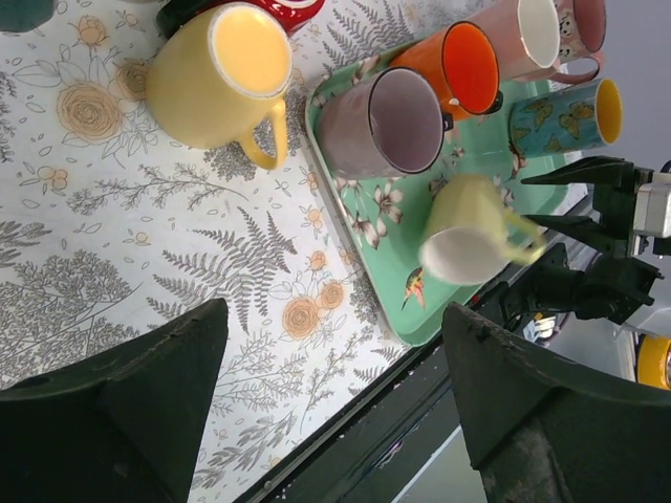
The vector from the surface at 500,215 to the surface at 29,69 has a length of 42.1 centimeters.
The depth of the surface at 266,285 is 37.0 centimeters.
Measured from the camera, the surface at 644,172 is 37.3 centimeters away.
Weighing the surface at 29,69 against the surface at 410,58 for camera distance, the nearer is the surface at 29,69.
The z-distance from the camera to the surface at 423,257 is 44.2 centimeters.
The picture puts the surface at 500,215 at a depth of 43.8 centimeters.
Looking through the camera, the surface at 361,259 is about 43.3 centimeters away.
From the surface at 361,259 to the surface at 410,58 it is 20.7 centimeters.
